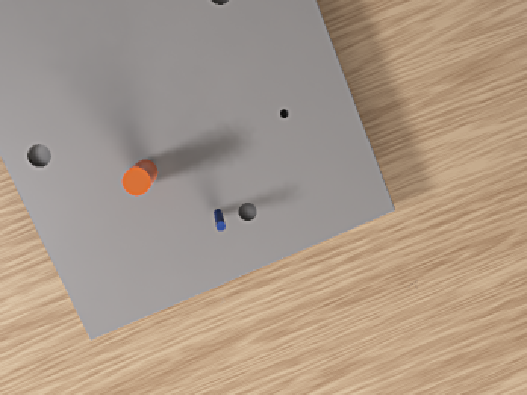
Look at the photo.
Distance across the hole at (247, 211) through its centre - 9 millimeters
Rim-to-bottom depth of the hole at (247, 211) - 5 millimeters
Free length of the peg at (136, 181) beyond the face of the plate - 53 millimeters
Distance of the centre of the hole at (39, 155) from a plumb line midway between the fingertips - 94 millimeters
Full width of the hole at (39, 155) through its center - 11 millimeters
